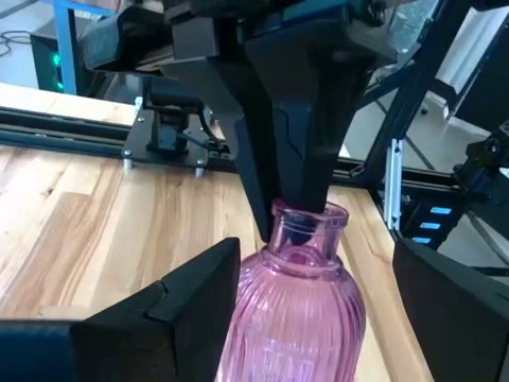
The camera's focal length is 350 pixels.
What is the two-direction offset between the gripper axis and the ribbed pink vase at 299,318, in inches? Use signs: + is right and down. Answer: [-0.3, 0.9]
